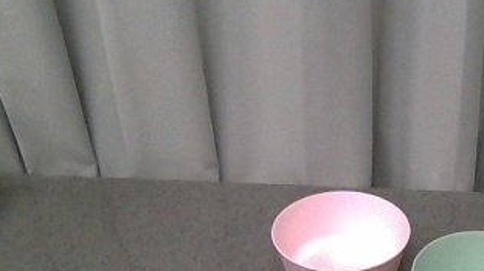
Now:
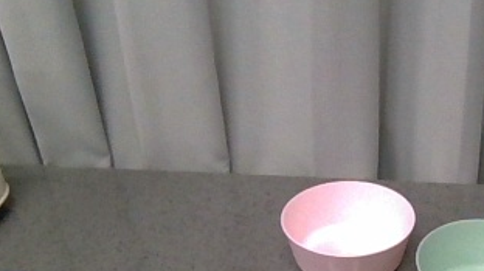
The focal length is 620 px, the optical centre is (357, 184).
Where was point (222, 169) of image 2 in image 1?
[212, 177]
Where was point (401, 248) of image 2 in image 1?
[395, 261]
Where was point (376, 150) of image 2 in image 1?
[370, 157]
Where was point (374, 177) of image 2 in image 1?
[368, 185]
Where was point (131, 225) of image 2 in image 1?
[117, 237]
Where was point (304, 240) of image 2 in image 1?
[296, 254]
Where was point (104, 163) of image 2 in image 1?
[90, 172]
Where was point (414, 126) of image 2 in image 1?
[409, 132]
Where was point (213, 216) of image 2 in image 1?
[202, 227]
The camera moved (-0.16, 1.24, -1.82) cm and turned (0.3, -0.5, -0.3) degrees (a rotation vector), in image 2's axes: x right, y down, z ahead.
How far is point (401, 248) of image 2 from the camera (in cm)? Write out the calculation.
Match in image 1: (395, 261)
Lens distortion: small
Without the rotation = (395, 261) rotated by (-0.3, 0.5, 0.3) degrees = (400, 265)
Parallax in y = 265 - 248 = 17 px
Pixels from centre = 265 - 184 = 81 px
Depth = (focal length · move down - pixels from centre · move ahead) / parallax = (620 · 1.24 - 81 · (-1.82)) / 17 = (768.8 - (-147.42)) / 17 = 916.22 / 17 = 53.9 cm
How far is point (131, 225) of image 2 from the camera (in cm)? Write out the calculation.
Match in image 1: (117, 237)
Lens distortion: small
Without the rotation = (117, 237) rotated by (-0.3, 0.5, 0.3) degrees = (123, 239)
Parallax in y = 239 - 225 = 14 px
Pixels from centre = 239 - 184 = 55 px
Depth = (focal length · move down - pixels from centre · move ahead) / parallax = (620 · 1.24 - 55 · (-1.82)) / 14 = (768.8 - (-100.1)) / 14 = 868.9 / 14 = 62.1 cm
